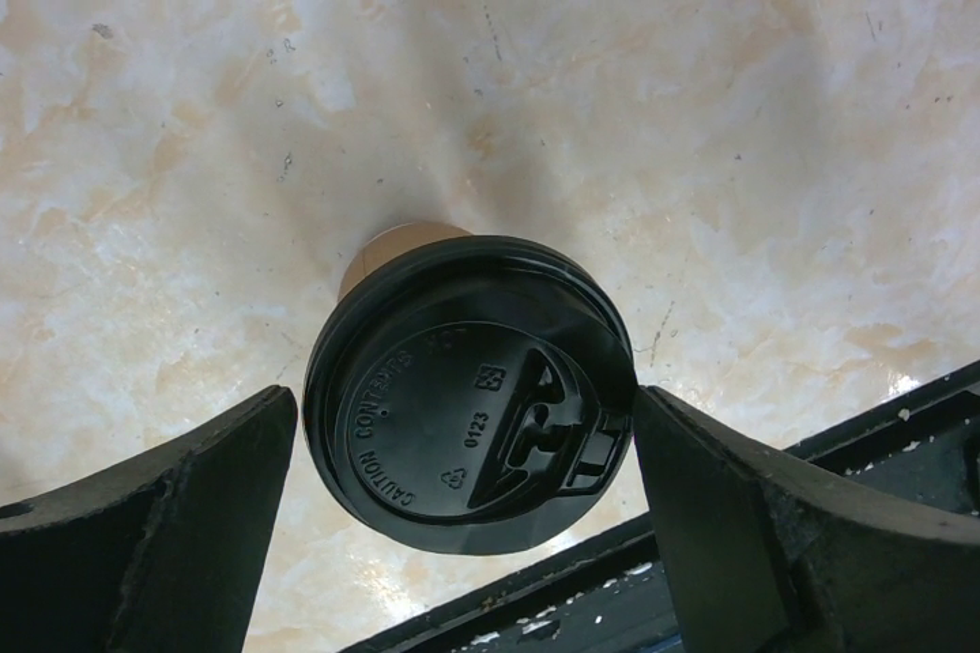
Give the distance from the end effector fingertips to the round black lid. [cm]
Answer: 1.1 cm
